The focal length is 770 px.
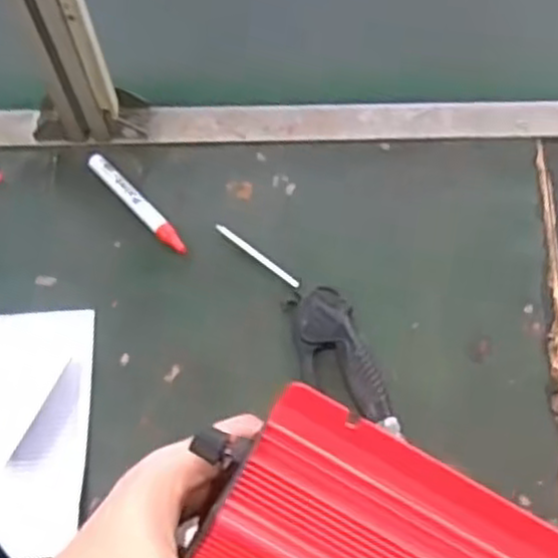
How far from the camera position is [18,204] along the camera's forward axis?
0.737 m

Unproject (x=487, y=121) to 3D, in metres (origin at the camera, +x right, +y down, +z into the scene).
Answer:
(0.194, -0.146, 0.722)

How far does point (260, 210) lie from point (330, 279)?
3.69 inches

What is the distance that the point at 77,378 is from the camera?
652 mm

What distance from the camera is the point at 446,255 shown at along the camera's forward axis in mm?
677

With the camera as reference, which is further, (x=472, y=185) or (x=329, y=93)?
(x=329, y=93)

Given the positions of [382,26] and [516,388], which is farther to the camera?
[382,26]

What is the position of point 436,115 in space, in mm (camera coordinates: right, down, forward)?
(148, -153, 730)

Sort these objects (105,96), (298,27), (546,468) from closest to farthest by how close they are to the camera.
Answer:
(546,468)
(105,96)
(298,27)

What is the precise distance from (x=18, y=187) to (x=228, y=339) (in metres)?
0.262

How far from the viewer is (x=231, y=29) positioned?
1020mm

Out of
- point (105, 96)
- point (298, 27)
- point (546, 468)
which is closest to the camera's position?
point (546, 468)

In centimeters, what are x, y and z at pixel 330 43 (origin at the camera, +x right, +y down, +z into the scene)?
(7.3, -32.9, 109.2)

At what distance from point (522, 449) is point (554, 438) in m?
0.027

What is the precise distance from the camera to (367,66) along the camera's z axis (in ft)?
3.673

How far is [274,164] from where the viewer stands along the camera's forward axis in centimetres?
72.4

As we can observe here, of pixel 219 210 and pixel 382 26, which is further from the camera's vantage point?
pixel 382 26

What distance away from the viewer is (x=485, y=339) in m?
0.648

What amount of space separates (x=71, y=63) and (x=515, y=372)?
17.68 inches

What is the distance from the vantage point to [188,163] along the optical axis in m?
0.727

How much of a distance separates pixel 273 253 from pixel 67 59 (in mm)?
234

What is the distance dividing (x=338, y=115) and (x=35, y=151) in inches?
11.61

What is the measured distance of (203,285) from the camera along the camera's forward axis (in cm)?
68.1
